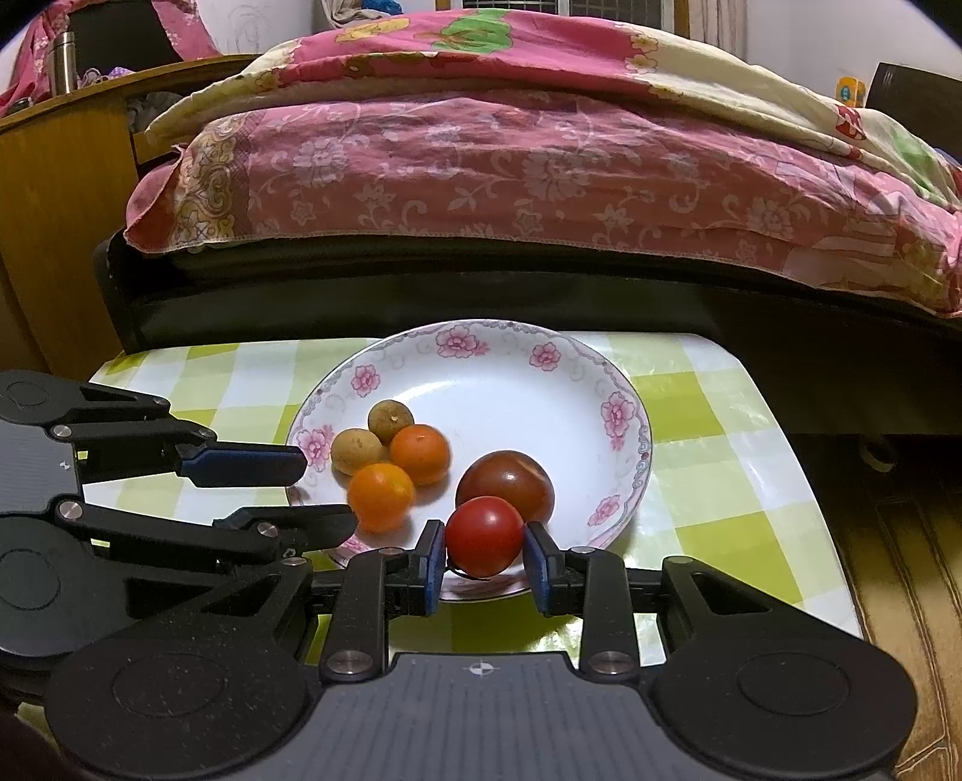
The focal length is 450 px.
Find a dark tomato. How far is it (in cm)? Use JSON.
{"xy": [508, 483], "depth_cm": 17.5}
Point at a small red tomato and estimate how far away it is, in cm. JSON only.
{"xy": [483, 533], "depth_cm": 13.6}
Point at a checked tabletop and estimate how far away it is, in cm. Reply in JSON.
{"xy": [708, 431], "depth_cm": 24.4}
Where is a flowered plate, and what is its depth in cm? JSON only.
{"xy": [626, 475], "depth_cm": 19.6}
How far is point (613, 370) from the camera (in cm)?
23.6
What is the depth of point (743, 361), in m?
0.319
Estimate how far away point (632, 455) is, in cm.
20.1
